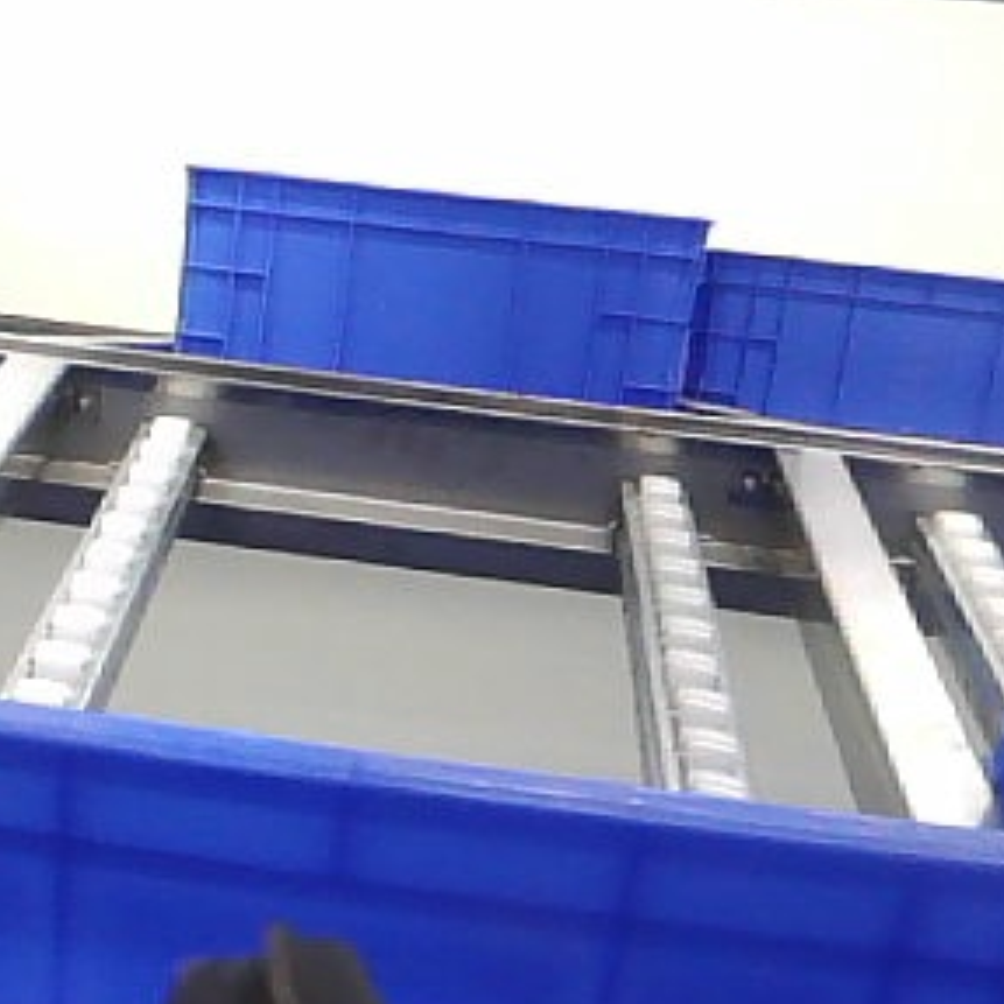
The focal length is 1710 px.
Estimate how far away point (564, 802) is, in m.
0.396
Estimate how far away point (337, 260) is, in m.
1.287
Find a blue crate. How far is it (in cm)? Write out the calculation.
Position in the image: (519, 299)
Opposite edges: (185, 263), (686, 315)
Size in pixels = sqrt((686 - 185)^2 + (315 - 263)^2) = 504 px
True size: about 37.8 cm
Depth = focal length * true size / size in pixels = 1710 * 37.8 / 504 = 128.2 cm
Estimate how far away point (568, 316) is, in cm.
128.7
